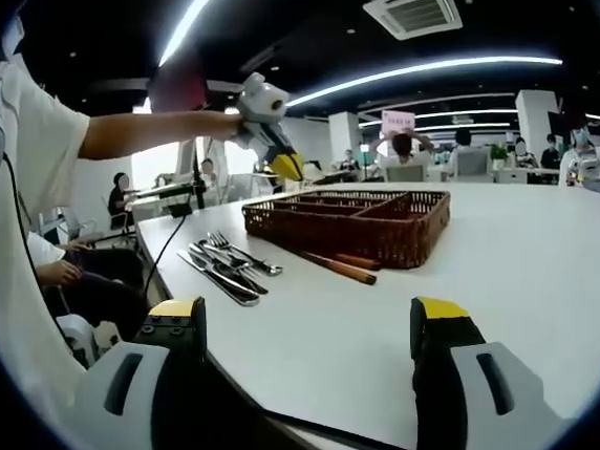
1. Which is the far one, the surface at [366, 252] or the surface at [280, 342]? Format: JSON
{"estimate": "surface at [366, 252]"}
2. Straight-line distance, the basket seen at [348, 225] to the surface at [238, 185], in cm? Format: JSON
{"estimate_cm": 355.7}
3. Find the depth of the basket seen at [348, 225]. Measure in cm. Format: JSON
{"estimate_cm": 26.0}
